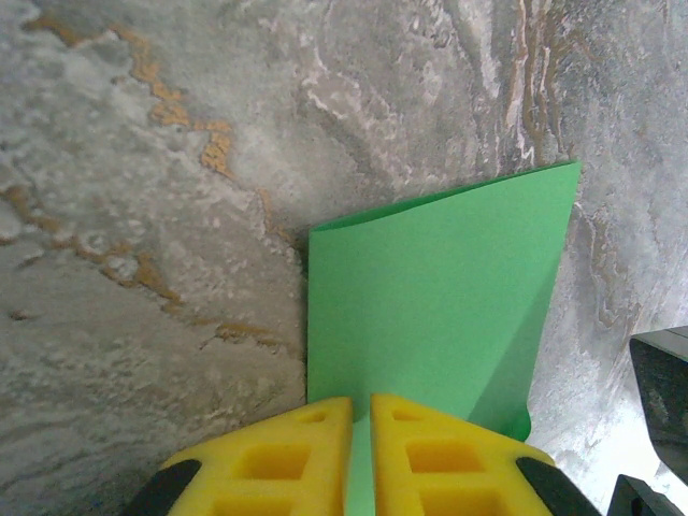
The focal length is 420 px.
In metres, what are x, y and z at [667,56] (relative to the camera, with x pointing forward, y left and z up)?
(0.144, -0.110, 0.070)

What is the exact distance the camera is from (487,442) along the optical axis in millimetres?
67

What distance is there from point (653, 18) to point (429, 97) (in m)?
0.102

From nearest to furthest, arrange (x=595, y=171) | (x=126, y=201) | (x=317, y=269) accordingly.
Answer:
(x=126, y=201), (x=317, y=269), (x=595, y=171)

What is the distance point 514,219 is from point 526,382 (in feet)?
0.248

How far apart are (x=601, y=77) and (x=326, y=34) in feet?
0.319

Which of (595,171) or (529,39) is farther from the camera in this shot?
(595,171)

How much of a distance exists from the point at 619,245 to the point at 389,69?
151 millimetres

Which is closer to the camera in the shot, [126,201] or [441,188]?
[126,201]

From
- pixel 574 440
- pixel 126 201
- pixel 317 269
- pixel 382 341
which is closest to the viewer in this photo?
pixel 126 201

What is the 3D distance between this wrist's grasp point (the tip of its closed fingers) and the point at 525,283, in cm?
7.0

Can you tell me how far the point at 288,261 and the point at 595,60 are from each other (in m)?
0.105

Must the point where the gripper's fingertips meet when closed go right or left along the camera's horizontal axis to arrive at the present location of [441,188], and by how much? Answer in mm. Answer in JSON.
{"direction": "right", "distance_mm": 18}

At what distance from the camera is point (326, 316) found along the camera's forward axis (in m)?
0.079

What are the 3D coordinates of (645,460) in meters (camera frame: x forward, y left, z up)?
(0.451, -0.321, -0.219)

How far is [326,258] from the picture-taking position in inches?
2.91

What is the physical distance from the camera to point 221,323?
6.6 centimetres

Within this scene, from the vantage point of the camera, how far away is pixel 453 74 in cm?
8.1

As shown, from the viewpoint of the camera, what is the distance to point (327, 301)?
7.8 cm

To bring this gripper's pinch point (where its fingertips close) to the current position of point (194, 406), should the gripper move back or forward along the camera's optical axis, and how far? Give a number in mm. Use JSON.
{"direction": "back", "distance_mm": 25}

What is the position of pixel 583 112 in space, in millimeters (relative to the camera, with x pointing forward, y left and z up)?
(119, -67, 42)

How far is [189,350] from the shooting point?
0.064 meters

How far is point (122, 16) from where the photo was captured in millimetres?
46

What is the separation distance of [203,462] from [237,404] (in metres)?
0.012

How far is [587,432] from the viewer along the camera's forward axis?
24.2 centimetres

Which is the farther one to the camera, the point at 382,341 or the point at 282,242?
the point at 382,341

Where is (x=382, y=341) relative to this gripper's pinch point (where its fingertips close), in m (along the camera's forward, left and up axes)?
(0.001, -0.006, 0.017)
